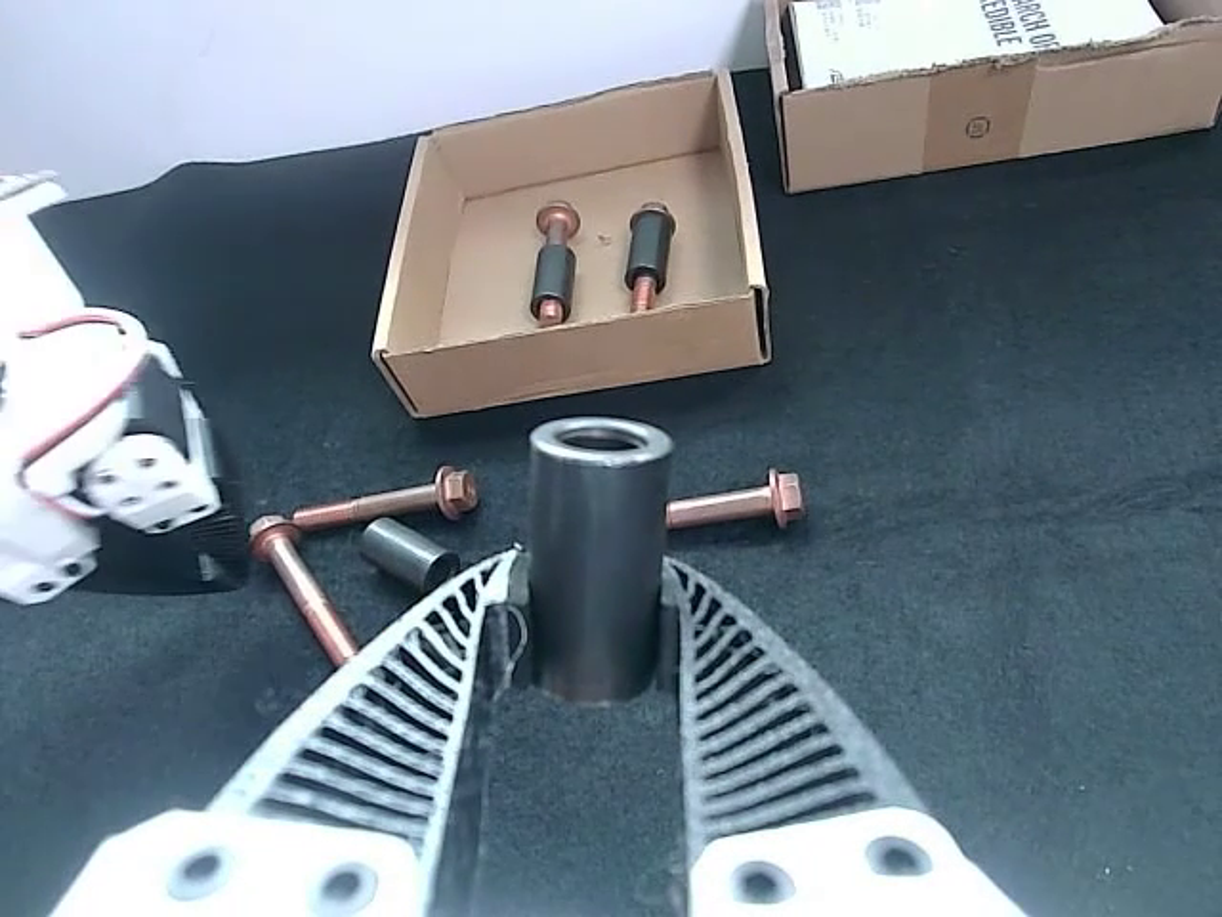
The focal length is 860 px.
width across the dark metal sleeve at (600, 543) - 1.9 centimeters
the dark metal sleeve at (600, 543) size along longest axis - 4.2 centimeters
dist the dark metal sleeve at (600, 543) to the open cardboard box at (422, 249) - 30.6 centimeters
